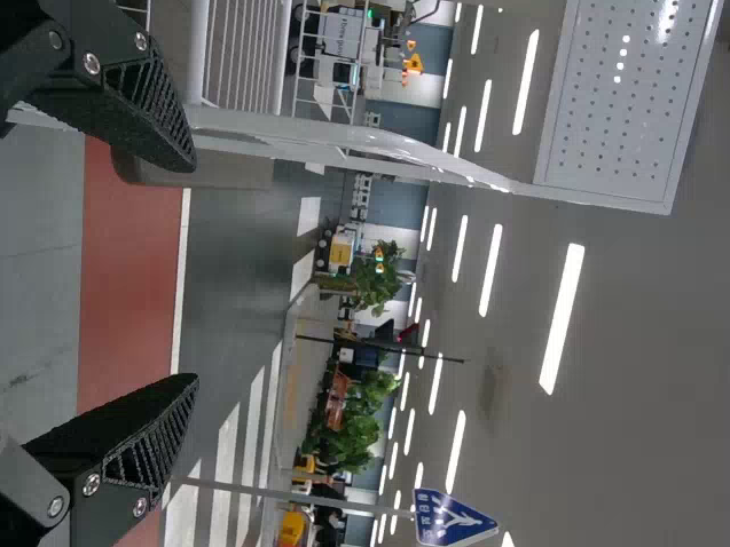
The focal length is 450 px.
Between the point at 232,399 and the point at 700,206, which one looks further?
the point at 232,399

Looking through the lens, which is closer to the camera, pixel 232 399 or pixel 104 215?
pixel 104 215

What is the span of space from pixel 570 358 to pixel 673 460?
1.272 meters

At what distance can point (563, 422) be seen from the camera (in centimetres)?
348.3

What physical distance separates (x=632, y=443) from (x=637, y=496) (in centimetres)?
28.0

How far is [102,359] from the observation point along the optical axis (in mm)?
1973

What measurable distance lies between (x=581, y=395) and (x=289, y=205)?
3.752m

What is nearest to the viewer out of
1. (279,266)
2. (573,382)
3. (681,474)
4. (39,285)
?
(39,285)

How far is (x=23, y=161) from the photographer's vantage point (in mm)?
1381

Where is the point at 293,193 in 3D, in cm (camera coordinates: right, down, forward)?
(-87.8, -98.9, 560.5)

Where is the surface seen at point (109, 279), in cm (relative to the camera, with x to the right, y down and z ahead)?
(-109.0, 2.7, 192.9)

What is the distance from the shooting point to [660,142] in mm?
575

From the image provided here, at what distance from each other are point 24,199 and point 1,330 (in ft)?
1.353

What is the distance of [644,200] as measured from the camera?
0.587m

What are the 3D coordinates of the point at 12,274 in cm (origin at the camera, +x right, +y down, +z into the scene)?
(-109.8, 0.2, 140.5)

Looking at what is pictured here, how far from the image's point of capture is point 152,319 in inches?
93.82

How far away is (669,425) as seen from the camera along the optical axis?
231.1cm

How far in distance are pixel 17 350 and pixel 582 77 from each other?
1755 mm

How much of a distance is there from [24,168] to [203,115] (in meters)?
1.420

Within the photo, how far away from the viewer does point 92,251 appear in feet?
5.851

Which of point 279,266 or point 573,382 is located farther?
point 279,266

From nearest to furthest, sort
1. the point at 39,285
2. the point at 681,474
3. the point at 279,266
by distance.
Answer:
the point at 39,285
the point at 681,474
the point at 279,266

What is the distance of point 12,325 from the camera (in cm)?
143.9
